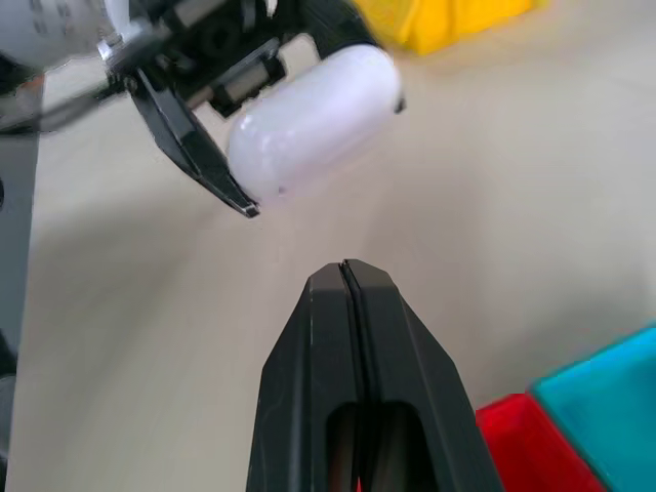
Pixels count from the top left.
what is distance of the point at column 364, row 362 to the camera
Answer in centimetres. About 6.3 centimetres.
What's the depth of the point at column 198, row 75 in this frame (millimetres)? About 158 millimetres.
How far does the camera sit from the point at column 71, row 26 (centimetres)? About 19.7 centimetres.
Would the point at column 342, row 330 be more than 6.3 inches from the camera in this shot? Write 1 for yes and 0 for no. 0
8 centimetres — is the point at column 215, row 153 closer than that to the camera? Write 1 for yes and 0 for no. 0
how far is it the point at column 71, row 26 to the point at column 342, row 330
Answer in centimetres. About 21.9 centimetres.
